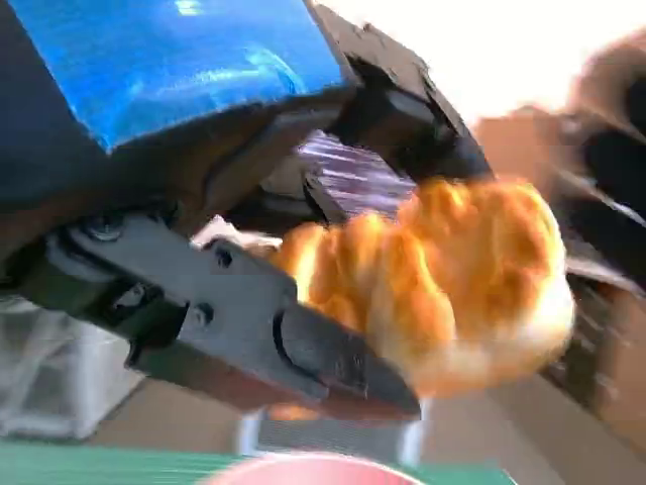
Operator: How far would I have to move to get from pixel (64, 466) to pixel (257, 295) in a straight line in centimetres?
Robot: 38.9
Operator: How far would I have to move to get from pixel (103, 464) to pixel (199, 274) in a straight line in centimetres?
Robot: 38.9
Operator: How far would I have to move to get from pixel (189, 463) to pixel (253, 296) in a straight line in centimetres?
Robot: 38.0
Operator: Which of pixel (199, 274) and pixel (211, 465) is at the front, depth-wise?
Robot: pixel (199, 274)
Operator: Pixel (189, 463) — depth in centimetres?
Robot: 38.1
